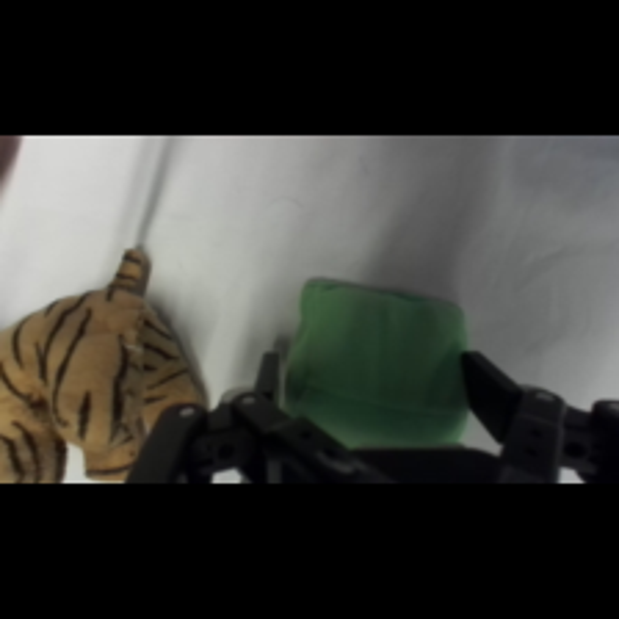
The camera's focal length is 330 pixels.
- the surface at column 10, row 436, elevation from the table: 6.2 centimetres
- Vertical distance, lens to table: 17.9 centimetres
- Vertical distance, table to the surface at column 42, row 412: 5.7 centimetres
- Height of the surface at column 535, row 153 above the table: 0.0 centimetres
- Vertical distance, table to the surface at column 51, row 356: 5.9 centimetres
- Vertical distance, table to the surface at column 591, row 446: 7.9 centimetres
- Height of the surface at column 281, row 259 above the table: 0.0 centimetres
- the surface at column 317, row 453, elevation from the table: 10.5 centimetres
